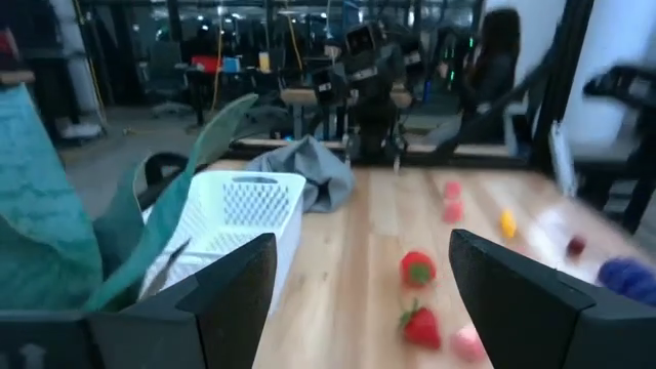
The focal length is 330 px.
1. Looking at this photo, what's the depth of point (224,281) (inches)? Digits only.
2.8
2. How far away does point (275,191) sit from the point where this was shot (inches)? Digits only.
18.0
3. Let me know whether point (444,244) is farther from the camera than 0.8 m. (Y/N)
N.
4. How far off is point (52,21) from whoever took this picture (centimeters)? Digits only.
353.0
